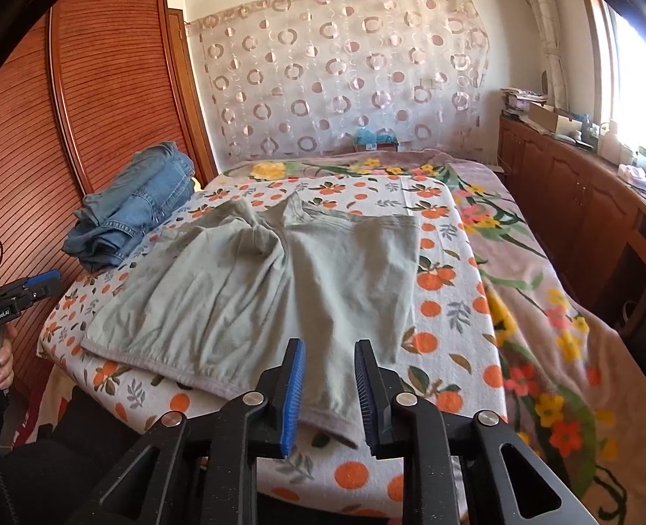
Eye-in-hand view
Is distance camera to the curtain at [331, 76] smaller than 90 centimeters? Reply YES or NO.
NO
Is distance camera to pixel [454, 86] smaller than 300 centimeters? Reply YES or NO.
YES
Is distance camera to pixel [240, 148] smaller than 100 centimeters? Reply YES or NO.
NO
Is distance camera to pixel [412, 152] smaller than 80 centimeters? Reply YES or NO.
NO
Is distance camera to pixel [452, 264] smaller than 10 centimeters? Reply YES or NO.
NO
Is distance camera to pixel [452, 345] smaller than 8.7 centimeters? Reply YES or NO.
NO
